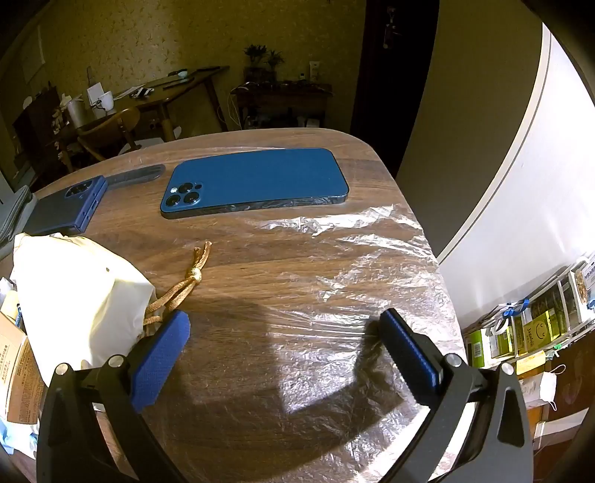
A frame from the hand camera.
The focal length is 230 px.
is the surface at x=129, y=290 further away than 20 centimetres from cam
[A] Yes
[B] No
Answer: [B]
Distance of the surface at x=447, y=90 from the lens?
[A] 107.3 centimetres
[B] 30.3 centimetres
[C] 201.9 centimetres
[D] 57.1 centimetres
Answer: [B]
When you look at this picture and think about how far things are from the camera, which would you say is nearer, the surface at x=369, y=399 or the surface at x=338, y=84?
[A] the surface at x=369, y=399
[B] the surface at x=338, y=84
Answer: [A]
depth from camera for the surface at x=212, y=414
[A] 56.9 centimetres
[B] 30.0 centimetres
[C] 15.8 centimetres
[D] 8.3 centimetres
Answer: [D]
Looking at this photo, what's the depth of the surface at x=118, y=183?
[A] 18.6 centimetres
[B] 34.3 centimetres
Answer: [A]
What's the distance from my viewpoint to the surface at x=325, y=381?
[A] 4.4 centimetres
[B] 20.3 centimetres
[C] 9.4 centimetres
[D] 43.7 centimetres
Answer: [C]
